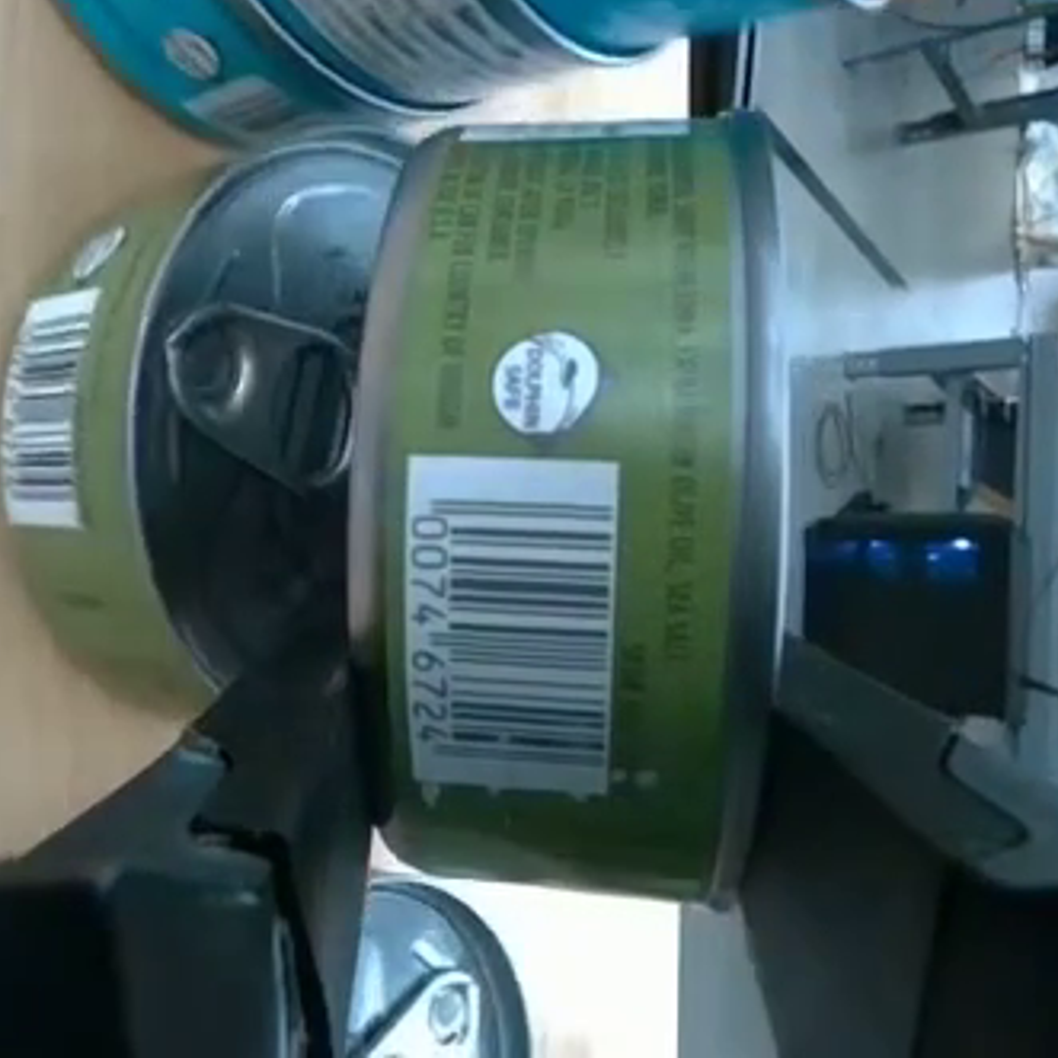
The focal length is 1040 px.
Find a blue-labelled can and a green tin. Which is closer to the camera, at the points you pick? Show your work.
Blue-labelled can: pixel (190, 39), depth ≈ 13.6 cm
Green tin: pixel (567, 484), depth ≈ 8.2 cm
Comparison: 8.2 < 13.6
Answer: green tin
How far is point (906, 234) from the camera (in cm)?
325.9
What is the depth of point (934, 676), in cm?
235.3
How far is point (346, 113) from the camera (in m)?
0.144
